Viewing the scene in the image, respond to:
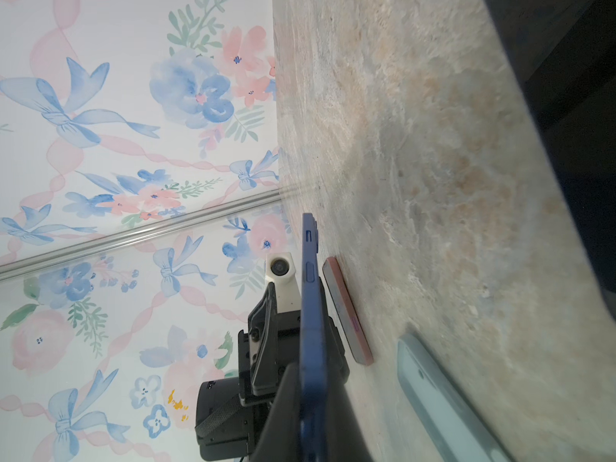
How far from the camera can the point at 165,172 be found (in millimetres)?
629

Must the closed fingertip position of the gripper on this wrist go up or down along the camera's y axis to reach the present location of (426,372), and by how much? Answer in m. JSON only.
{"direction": "down", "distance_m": 0.059}

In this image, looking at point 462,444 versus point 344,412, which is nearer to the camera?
point 344,412

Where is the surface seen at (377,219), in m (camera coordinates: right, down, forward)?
(0.060, -0.009, 0.225)

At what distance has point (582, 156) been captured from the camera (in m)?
0.074

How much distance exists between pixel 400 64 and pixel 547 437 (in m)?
0.190

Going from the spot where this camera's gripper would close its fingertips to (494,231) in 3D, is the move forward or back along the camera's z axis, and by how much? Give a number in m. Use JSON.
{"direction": "forward", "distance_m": 0.023}

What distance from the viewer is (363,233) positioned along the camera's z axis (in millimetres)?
261

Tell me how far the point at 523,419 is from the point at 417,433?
0.561 ft

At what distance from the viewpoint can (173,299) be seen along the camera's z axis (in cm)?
74.4

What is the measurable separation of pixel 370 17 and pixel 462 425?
0.262 meters

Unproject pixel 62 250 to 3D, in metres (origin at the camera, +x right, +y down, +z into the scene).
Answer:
(-0.699, 0.052, 0.746)

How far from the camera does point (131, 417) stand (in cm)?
63.1

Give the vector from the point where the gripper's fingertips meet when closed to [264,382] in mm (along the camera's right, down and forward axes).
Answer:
(-35, 61, 110)

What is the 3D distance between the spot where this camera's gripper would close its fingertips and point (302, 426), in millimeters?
23

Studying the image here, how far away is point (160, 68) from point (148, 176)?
0.275 metres

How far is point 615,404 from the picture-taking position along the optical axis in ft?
0.292

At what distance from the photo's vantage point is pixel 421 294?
188 millimetres

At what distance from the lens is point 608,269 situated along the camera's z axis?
0.075 meters

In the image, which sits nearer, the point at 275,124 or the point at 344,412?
the point at 344,412

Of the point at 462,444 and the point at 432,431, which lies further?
the point at 432,431

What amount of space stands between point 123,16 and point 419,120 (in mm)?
425

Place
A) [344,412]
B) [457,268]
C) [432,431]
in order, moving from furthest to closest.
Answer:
[432,431] → [457,268] → [344,412]

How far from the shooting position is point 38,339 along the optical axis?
2.234ft

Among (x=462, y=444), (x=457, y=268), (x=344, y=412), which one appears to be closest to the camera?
(x=344, y=412)

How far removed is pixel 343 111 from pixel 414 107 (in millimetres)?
96

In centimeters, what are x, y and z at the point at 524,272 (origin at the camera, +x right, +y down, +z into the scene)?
(9.2, 1.7, 10.8)
